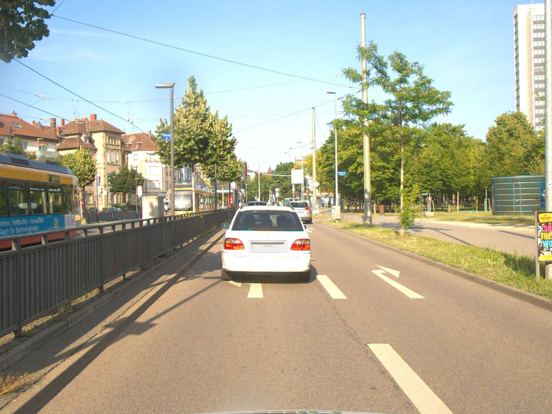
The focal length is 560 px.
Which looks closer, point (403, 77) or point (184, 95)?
point (403, 77)

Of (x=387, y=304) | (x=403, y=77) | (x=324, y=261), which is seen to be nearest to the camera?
(x=387, y=304)

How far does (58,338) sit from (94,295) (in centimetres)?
219

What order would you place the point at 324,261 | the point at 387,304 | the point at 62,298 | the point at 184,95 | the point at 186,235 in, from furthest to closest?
the point at 184,95
the point at 186,235
the point at 324,261
the point at 387,304
the point at 62,298

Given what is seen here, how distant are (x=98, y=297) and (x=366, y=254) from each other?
1020 centimetres

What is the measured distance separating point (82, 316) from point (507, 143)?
72323mm

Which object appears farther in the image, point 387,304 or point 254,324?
point 387,304

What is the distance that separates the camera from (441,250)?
1614 cm

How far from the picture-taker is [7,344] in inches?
202

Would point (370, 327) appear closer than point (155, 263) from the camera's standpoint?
Yes

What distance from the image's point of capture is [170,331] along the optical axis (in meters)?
6.97

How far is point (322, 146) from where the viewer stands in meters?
75.1

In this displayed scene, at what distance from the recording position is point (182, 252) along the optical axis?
604 inches

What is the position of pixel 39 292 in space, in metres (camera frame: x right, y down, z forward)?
(-2.49, 0.86, 5.84)

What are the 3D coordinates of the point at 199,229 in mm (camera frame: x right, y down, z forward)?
(-2937, 831, 21241)

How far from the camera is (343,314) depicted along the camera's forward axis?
804cm

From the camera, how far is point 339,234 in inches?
1053

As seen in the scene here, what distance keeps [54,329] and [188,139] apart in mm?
19911

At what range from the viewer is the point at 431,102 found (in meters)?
20.3

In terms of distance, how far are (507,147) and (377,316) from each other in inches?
2603

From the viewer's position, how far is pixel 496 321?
7625 mm

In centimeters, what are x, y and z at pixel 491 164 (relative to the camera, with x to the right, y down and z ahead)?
(2489, -465, 6459)

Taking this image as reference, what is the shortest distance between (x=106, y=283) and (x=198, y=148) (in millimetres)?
16769
